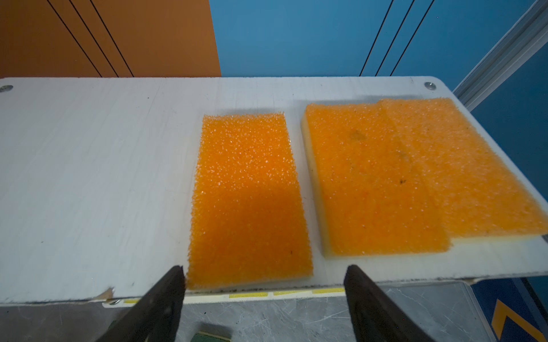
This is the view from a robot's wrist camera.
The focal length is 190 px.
Tapping the orange sponge at (x=486, y=204) on its left side as the camera sees it: will that move the orange sponge at (x=486, y=204) away from the orange-topped sponge at (x=250, y=245)?
=> Yes
Which horizontal direction in the image must a gripper holding the orange sponge at (x=486, y=204) go to deliver it to the orange-topped sponge at (x=250, y=245), right or left?
=> Left
Splitting the image down the middle and listing items per half, on which half's list, right or left, does the top board at (x=100, y=140) appear?
=> Left
